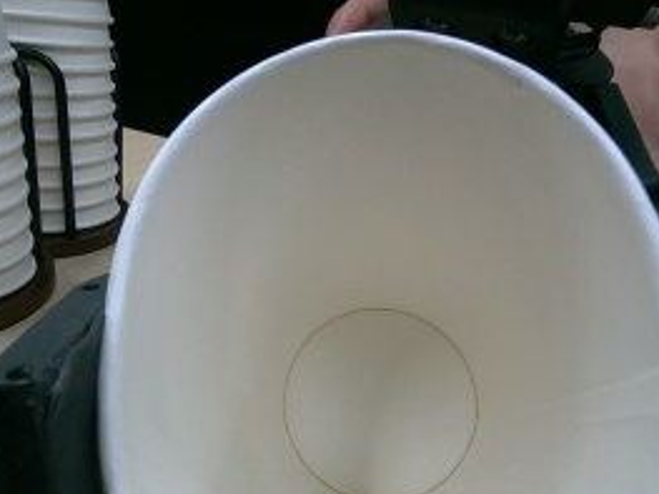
Prompt: Point [251, 191] vs the cup located at [384, 269]: is the first one nearer the camera? (Y/N)
Not visible? Then just say missing.
Response: Y

